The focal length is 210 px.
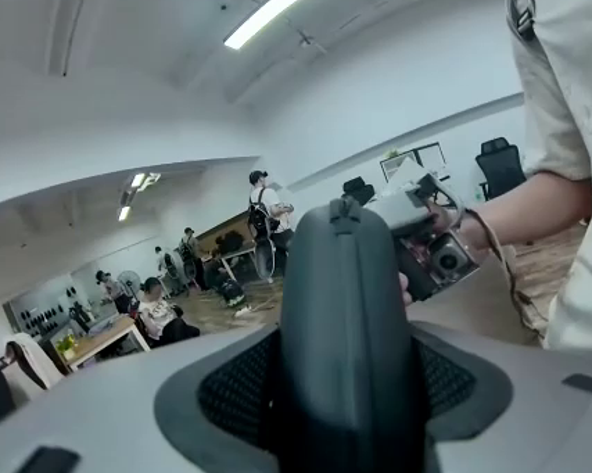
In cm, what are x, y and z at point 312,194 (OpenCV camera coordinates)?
(27.3, -70.9, 350.5)

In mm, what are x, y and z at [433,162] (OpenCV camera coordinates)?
(1514, -823, 1926)

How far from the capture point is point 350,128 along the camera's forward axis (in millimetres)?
2672

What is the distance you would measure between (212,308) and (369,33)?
16.535 ft

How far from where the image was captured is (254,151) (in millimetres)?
3388

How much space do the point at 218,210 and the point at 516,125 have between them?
5.77m

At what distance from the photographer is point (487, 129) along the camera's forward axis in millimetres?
1729

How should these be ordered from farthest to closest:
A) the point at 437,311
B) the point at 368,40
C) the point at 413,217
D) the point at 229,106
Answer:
1. the point at 229,106
2. the point at 368,40
3. the point at 437,311
4. the point at 413,217

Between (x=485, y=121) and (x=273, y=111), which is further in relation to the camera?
(x=273, y=111)

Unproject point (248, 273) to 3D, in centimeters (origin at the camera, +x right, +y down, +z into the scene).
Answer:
(-111.2, 87.8, 494.9)

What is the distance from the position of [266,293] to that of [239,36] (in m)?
3.41

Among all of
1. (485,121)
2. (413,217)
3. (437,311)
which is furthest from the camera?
(485,121)

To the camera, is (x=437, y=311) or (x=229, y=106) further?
(x=229, y=106)

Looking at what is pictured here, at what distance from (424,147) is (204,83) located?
10.590 feet

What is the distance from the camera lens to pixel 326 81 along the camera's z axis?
2.57 metres

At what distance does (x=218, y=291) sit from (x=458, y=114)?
4.69 m

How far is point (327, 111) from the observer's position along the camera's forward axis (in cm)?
274.3

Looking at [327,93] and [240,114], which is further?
[240,114]

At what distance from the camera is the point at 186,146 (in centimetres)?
248.8

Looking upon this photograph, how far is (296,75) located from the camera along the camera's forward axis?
2765 millimetres

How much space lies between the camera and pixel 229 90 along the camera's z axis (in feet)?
9.91

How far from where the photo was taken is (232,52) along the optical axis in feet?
7.17

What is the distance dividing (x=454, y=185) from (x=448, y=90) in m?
1.24
